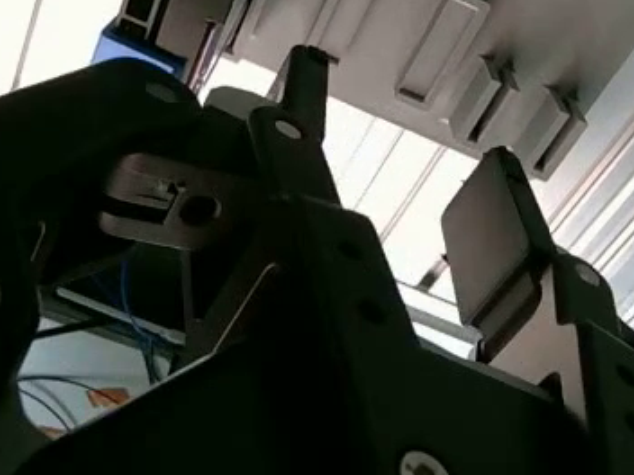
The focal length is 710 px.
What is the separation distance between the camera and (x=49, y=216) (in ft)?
0.293

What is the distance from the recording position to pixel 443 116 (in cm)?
33.7

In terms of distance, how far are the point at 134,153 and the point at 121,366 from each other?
1.433m

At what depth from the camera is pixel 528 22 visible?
1.014 ft

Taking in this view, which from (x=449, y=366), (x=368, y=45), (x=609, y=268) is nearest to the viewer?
(x=449, y=366)

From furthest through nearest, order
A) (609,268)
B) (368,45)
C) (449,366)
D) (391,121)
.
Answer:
1. (609,268)
2. (391,121)
3. (368,45)
4. (449,366)

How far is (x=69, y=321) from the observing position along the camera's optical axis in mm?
1359

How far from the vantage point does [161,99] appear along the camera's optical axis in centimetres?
10.6

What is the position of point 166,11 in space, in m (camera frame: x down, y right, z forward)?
(-0.053, -0.035, 0.166)

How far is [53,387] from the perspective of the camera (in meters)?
1.512

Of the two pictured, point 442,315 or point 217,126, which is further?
point 442,315

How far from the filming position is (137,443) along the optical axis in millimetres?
66

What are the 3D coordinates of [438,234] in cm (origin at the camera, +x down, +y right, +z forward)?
(-0.2, 6.7, 39.1)

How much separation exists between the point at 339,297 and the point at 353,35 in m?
0.254

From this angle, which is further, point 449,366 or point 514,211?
point 514,211

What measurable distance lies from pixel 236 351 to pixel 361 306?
1.5 centimetres

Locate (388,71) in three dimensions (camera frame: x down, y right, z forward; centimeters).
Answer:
(-7.7, 3.3, 32.6)

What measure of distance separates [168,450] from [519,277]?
0.078m

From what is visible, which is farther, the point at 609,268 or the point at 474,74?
the point at 609,268

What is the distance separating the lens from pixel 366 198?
38.0 centimetres

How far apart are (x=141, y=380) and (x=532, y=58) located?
4.284 feet

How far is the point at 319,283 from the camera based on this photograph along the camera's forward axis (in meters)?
0.082

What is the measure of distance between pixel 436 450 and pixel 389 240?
0.328 meters
